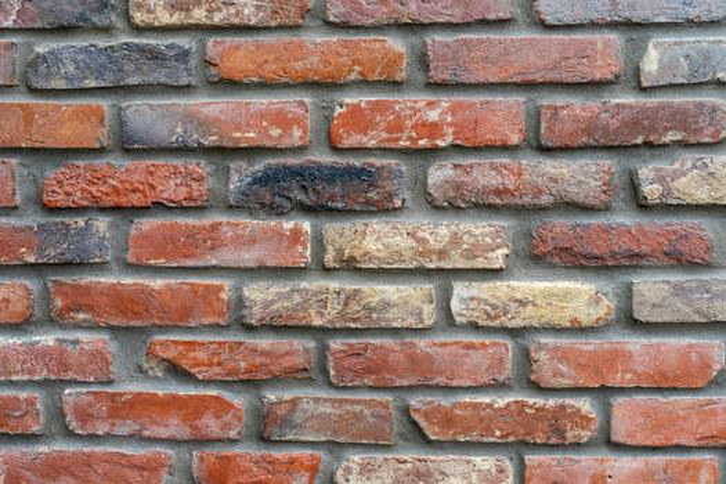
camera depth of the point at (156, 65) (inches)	45.8
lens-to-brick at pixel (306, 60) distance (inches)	45.4
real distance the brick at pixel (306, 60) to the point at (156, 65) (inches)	6.4
